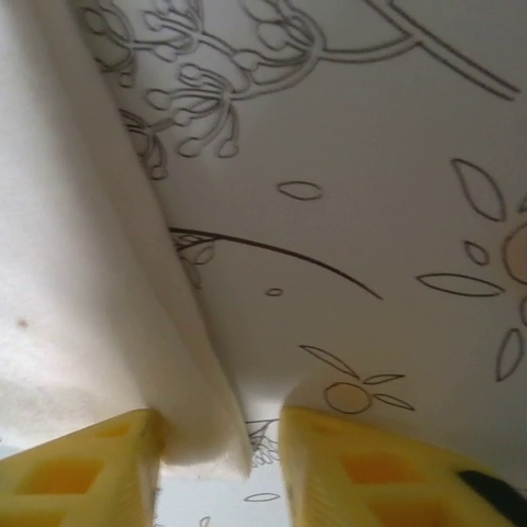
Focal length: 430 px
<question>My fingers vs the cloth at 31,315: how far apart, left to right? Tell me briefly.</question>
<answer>It's 4.2 cm left.</answer>
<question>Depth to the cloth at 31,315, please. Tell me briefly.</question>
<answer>I'd estimate 9.4 cm.</answer>
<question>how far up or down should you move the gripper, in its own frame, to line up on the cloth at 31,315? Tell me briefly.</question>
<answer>Jog 2.1 cm up.</answer>
